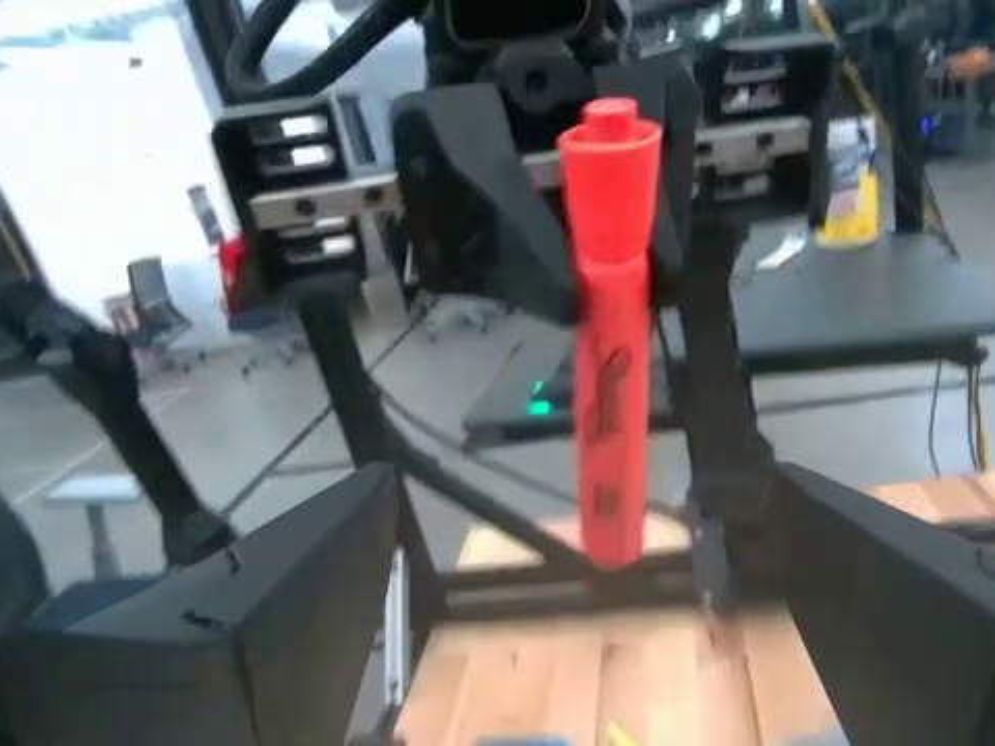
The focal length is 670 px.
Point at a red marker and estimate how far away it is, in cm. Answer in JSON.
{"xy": [612, 144], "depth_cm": 12.7}
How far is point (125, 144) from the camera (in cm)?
491.6
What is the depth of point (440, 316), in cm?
535.7
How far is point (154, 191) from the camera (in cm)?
507.4
